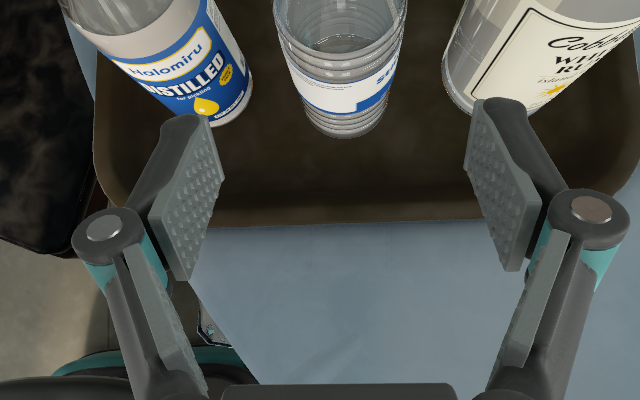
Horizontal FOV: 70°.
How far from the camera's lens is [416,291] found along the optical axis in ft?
1.06

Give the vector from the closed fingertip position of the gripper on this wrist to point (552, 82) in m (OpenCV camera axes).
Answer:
(0.123, -0.051, 0.117)

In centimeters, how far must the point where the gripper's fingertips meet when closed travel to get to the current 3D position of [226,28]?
18.0

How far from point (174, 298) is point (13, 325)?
0.41m

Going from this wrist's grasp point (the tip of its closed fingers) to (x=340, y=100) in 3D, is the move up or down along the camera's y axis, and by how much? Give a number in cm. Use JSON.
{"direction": "up", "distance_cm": 4.2}

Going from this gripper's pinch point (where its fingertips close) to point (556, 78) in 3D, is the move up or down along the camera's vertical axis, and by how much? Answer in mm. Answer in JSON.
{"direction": "up", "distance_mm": 52}

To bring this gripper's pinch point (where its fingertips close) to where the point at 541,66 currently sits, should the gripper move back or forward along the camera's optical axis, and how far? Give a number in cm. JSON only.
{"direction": "forward", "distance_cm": 9.9}

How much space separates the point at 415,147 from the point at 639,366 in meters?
0.21

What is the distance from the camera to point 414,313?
32.3 centimetres

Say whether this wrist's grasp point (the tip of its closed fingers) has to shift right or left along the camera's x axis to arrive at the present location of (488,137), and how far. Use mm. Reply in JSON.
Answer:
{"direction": "right", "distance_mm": 38}

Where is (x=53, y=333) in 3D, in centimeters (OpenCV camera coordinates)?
(-65.0, 32.6, 111.3)

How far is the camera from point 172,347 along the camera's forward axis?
79 mm

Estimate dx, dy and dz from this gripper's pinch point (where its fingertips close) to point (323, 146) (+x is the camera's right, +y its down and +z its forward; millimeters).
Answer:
(-3, -26, 206)

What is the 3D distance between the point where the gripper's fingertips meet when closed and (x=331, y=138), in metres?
0.21

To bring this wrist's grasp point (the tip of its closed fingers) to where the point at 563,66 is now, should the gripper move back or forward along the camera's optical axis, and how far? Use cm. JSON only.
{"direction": "forward", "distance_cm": 9.6}

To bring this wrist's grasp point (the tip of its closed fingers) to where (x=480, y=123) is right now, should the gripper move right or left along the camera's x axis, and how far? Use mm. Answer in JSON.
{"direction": "right", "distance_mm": 38}

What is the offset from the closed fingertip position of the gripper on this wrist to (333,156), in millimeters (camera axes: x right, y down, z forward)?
(4, -19, 204)

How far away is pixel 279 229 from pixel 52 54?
57.2 cm

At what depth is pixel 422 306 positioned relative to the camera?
323mm

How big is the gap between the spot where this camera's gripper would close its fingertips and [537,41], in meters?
0.14
